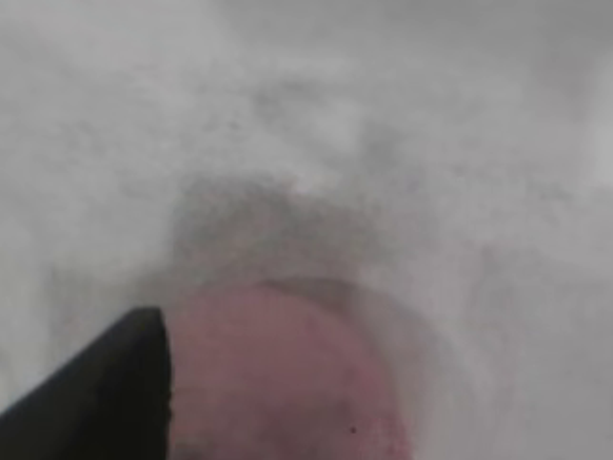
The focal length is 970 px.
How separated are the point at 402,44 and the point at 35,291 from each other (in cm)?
8.3

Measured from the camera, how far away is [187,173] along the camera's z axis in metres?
0.186

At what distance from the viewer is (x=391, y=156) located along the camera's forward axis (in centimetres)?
18.0

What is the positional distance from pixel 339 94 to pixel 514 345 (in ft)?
0.187

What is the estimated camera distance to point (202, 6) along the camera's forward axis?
18.0 centimetres

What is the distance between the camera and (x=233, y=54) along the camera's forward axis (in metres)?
0.181

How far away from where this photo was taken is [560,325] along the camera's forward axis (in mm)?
180

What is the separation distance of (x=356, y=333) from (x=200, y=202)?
38mm

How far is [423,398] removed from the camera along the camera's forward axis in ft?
0.616

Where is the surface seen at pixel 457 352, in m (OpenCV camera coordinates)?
(0.028, 0.023, 0.184)

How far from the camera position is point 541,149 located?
17.5 centimetres

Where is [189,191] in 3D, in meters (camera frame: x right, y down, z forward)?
(-0.022, -0.007, 0.187)

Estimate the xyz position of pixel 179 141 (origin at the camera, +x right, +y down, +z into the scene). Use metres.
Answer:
(-0.023, -0.017, 0.185)

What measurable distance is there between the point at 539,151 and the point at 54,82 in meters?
0.091

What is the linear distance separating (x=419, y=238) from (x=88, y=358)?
84mm

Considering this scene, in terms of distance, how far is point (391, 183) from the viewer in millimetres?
181

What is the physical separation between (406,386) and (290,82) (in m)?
0.062

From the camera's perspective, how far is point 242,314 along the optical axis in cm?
18.8
